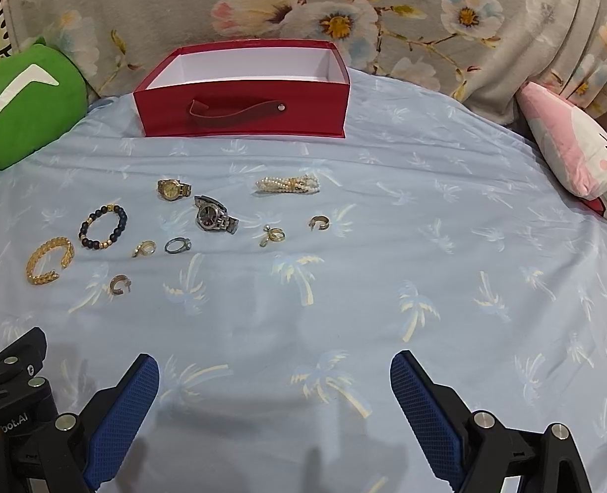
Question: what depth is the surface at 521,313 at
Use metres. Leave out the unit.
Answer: 0.234

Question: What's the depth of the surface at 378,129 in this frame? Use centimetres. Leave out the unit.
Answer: 50.7

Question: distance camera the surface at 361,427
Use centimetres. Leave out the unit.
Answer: 16.1

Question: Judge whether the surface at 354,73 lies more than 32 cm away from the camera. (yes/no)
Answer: yes

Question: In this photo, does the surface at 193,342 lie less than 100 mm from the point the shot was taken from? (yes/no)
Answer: no

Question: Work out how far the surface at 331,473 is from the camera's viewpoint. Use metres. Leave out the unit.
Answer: 0.139

